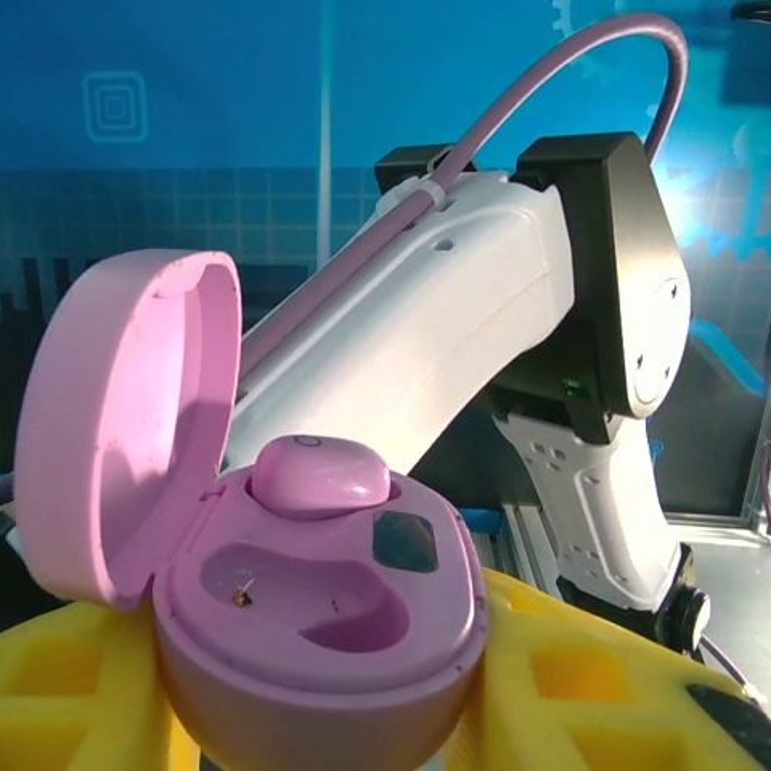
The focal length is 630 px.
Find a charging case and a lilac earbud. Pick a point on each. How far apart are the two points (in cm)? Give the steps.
Charging case: pixel (323, 603), depth ≈ 7.6 cm
Lilac earbud: pixel (309, 477), depth ≈ 8.9 cm
Offset across the image ≈ 1.4 cm
Depth offset = 8.9 − 7.6 = 1.3 cm
Total distance = √(offset across the image² + depth offset²) = √(1.4² + 1.3²) = 1.9 cm
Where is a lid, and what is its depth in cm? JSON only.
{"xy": [98, 392], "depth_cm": 6.6}
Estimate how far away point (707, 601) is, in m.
0.436
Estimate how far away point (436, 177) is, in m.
0.216
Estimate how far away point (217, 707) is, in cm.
6.9
